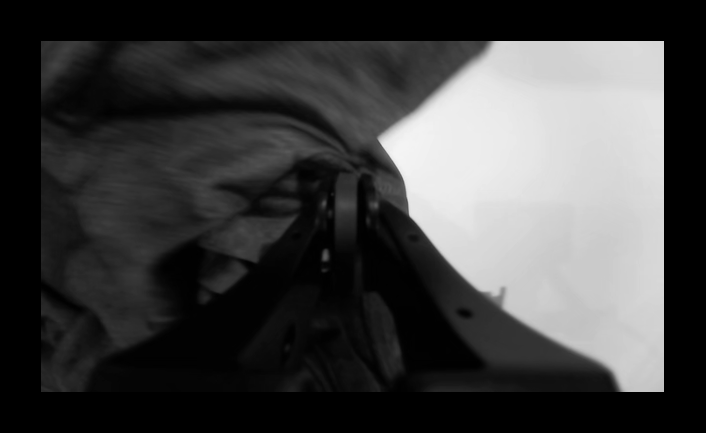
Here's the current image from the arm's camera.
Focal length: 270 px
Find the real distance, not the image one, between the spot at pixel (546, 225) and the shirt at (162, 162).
roughly 0.197 m

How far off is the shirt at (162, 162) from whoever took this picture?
roughly 0.114 m

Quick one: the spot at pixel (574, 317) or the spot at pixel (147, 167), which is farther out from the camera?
the spot at pixel (574, 317)

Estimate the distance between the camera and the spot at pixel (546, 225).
roughly 0.150 m

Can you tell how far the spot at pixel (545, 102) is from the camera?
roughly 0.132 m

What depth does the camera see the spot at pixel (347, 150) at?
roughly 0.122 m

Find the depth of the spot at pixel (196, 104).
roughly 0.115 m

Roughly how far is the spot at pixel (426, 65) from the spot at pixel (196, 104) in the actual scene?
roughly 0.102 m

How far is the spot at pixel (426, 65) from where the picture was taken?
roughly 0.118 m

